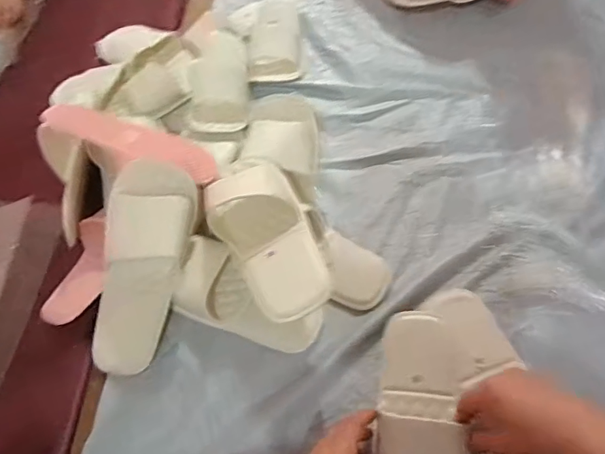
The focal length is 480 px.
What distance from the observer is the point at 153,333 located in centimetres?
57.7

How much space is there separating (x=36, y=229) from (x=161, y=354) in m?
0.286

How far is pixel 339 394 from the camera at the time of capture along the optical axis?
0.540m

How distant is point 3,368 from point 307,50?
2.324 ft

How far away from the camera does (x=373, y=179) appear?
715mm

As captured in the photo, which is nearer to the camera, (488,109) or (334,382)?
(334,382)

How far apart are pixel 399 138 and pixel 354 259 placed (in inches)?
9.58

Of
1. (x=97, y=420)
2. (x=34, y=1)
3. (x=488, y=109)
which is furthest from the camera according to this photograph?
(x=34, y=1)

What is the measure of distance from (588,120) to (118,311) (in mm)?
724

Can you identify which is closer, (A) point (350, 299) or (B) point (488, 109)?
(A) point (350, 299)

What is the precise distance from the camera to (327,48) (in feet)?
2.964

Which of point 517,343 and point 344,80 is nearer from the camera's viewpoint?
point 517,343

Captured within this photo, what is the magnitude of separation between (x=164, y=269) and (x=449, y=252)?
0.368 meters

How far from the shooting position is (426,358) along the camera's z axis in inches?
21.35

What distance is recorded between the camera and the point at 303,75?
2.779 feet

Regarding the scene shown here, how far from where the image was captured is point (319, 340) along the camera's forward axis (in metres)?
0.573

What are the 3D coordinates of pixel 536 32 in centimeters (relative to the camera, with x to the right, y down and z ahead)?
(42.5, -35.2, 90.4)

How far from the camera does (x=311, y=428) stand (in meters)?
0.522

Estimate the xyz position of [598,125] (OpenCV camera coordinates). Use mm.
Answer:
(440, -150, 735)

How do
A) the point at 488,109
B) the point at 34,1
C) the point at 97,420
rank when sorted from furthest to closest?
the point at 34,1, the point at 488,109, the point at 97,420

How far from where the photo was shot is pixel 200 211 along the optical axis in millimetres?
612

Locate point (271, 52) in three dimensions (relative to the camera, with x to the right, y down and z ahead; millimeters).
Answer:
(-56, -310, 868)

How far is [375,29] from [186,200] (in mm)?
549
